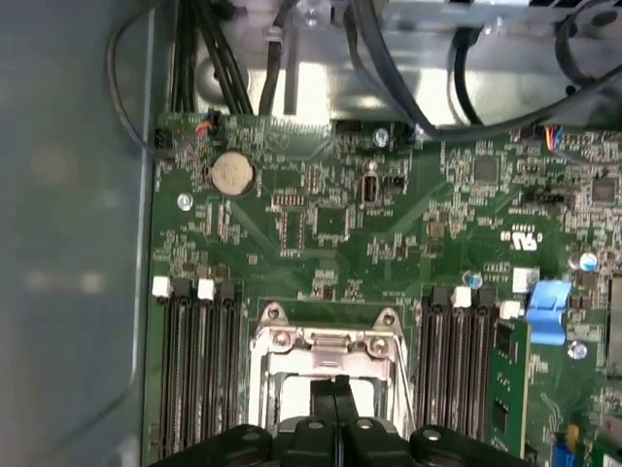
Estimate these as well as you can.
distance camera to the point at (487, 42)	7.9in.
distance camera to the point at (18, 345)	4.4in.
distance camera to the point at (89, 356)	5.8in.
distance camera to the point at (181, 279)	6.8in.
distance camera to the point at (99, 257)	5.9in.
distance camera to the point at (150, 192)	7.5in.
